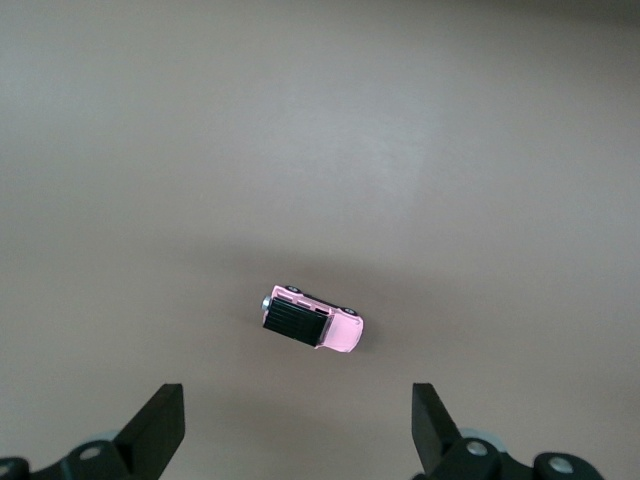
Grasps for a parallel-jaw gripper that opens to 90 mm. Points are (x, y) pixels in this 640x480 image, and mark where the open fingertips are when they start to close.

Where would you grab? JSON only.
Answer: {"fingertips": [[285, 340], [329, 293]]}

